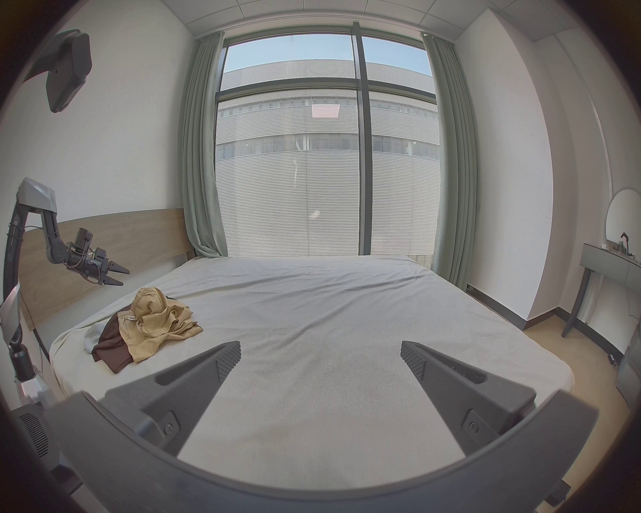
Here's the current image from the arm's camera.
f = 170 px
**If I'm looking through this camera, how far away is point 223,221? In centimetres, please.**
About 153.4 centimetres.

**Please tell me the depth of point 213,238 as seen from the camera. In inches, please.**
About 55.3 inches.

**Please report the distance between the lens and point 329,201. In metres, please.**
About 1.532 metres.

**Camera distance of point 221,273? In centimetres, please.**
About 106.8 centimetres.

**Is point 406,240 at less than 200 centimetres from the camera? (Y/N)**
Y.

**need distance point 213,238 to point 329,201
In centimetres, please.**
About 110.8 centimetres.

